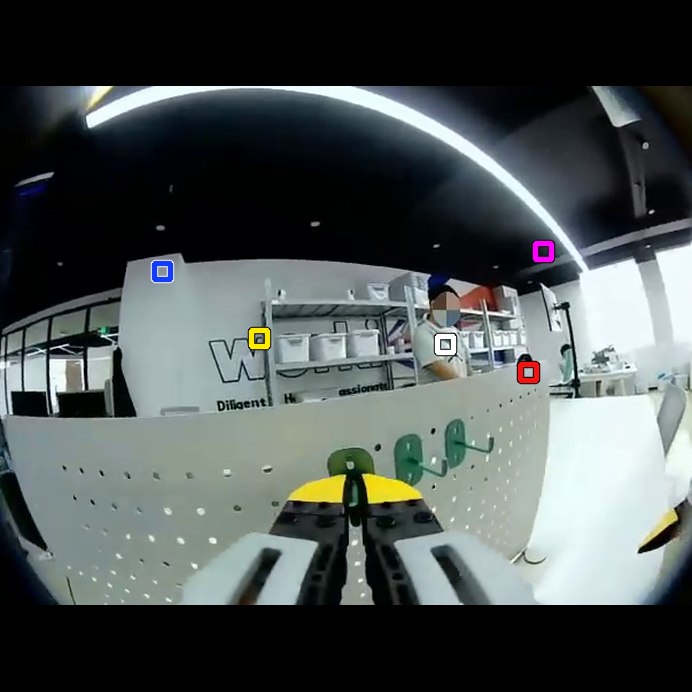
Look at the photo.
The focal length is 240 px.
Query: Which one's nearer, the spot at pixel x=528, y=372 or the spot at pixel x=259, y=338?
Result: the spot at pixel x=528, y=372
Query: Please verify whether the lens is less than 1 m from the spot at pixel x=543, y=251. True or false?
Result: false
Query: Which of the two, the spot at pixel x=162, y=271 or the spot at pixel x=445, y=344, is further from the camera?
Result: the spot at pixel x=162, y=271
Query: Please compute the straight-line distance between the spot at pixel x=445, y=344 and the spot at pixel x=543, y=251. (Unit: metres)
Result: about 3.54 m
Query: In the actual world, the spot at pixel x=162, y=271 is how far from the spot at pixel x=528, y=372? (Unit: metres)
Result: about 3.09 m
